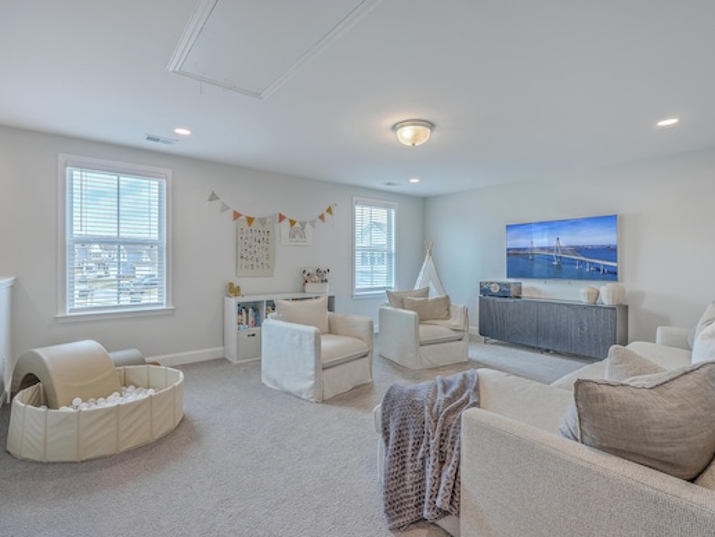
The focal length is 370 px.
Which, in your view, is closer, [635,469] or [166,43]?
[635,469]

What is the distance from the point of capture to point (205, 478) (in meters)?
2.04

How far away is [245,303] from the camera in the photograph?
4.50 m

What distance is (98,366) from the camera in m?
2.59

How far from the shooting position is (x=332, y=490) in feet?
6.33

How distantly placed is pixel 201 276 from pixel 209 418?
78.8 inches

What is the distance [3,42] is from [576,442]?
3.25 meters

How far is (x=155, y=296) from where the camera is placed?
4.06 metres

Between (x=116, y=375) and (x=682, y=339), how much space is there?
447 centimetres

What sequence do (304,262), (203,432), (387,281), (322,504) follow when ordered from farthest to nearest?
(387,281) > (304,262) > (203,432) > (322,504)

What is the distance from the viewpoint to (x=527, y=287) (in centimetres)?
530

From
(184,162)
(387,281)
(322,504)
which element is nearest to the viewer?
(322,504)

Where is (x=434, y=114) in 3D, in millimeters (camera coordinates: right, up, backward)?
(617, 1231, -2955)

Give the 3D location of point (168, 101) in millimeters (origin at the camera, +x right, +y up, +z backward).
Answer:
(-1404, 1235, -2738)

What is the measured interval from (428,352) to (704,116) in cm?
312

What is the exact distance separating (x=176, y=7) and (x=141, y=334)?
3244 mm

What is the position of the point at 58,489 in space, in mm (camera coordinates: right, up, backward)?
(-1532, -1130, -1925)

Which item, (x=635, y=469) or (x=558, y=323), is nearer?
(x=635, y=469)

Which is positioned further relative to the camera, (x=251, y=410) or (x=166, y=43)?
(x=251, y=410)

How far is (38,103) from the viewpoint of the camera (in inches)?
109

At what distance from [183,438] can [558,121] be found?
373cm

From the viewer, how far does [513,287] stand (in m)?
5.20

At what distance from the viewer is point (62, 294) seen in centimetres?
353
